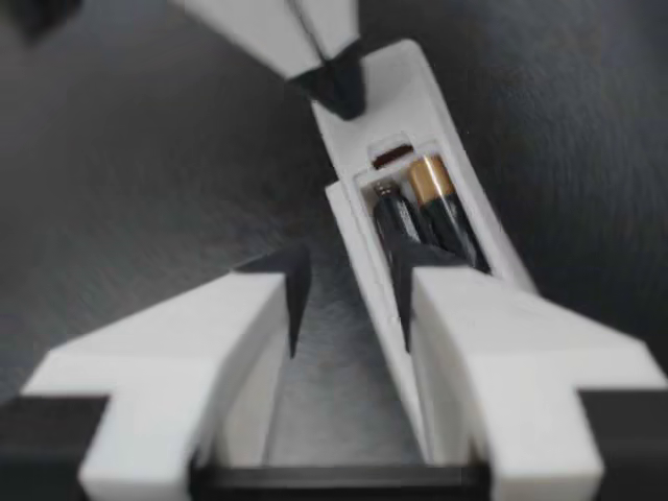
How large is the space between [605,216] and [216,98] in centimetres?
17.5

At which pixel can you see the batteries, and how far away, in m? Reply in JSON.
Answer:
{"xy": [438, 208], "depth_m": 0.224}

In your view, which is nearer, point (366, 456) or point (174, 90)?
point (366, 456)

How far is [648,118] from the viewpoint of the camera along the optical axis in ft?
0.768

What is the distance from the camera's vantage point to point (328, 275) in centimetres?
25.7

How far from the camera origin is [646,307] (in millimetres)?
214

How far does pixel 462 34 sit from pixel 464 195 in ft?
0.283

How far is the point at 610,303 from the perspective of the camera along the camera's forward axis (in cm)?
21.8

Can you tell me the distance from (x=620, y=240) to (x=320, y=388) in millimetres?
116

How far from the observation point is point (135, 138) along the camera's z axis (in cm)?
31.2

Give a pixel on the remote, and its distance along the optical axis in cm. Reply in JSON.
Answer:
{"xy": [371, 251], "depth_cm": 23.0}

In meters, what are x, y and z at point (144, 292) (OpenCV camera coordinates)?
(-0.080, 0.014, 0.285)

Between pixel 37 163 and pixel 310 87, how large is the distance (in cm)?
18.4

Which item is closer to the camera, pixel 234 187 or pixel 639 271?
pixel 639 271

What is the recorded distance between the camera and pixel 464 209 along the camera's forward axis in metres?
0.221

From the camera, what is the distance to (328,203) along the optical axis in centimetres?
26.7

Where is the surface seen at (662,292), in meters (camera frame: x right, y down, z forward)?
(0.107, 0.010, 0.214)

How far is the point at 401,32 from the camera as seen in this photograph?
280 mm
